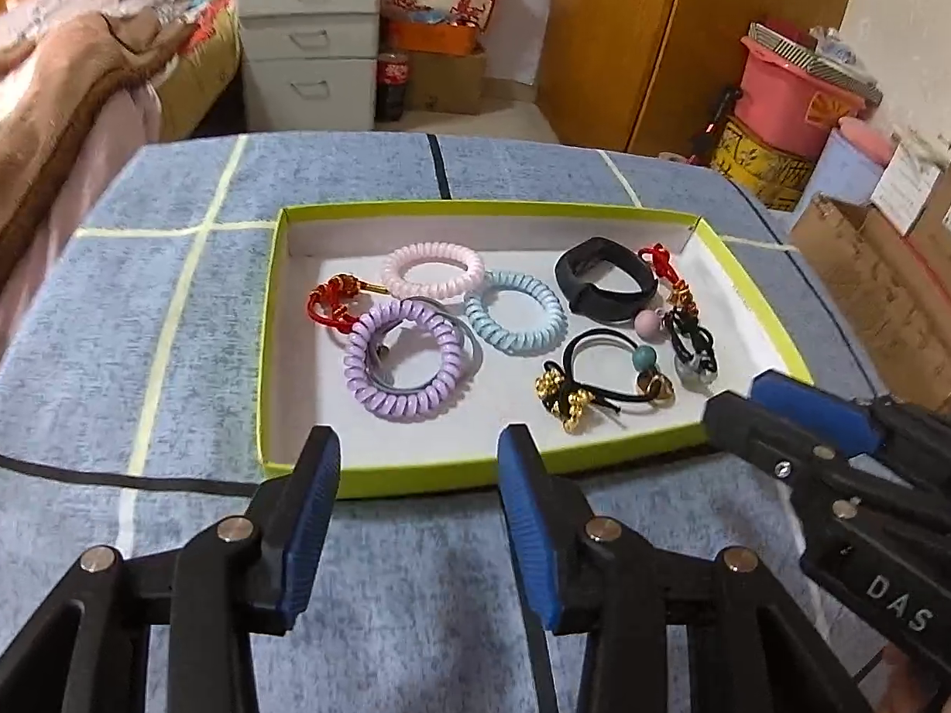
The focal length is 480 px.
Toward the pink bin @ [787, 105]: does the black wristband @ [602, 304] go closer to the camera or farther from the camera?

farther

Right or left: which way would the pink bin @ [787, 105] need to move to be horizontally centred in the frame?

left

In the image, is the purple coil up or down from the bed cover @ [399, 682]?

up

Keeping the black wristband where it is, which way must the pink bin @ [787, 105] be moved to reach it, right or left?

left

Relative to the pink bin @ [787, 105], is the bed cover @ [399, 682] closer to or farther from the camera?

closer

